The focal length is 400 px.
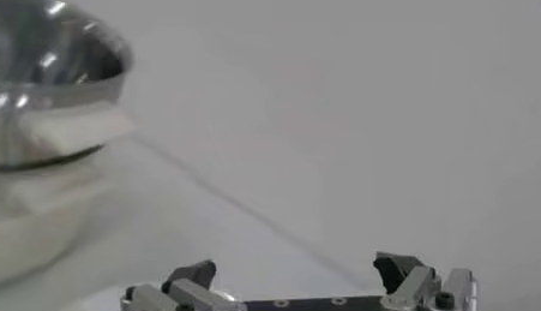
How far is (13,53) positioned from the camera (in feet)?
1.518

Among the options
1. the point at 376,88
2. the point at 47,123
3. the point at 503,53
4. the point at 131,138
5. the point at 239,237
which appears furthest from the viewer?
the point at 131,138

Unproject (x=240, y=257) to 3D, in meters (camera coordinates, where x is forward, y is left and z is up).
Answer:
(0.570, 0.043, -0.148)

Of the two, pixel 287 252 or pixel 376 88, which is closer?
pixel 376 88

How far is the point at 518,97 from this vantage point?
18.83 inches

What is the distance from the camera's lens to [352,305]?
0.156m

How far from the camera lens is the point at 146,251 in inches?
19.71

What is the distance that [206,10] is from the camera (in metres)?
0.607

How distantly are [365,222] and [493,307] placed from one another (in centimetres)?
21.9

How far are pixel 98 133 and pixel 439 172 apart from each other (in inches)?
16.90

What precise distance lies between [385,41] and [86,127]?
1.253ft

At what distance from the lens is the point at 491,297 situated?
55.3 centimetres

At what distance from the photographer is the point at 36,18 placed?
1.578 ft

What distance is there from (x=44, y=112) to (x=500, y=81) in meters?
0.493

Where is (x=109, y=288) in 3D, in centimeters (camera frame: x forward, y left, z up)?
(40.9, 16.9, -14.0)

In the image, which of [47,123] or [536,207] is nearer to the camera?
[47,123]

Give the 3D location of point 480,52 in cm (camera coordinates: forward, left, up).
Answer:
(48.3, -25.7, 12.6)

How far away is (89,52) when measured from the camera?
465 mm

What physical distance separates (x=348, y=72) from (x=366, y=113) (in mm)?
62

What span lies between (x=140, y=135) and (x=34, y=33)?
283mm

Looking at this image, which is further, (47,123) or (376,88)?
(376,88)

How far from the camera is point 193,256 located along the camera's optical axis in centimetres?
53.1

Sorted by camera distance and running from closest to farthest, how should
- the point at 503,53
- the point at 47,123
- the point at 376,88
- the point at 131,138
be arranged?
1. the point at 47,123
2. the point at 503,53
3. the point at 376,88
4. the point at 131,138
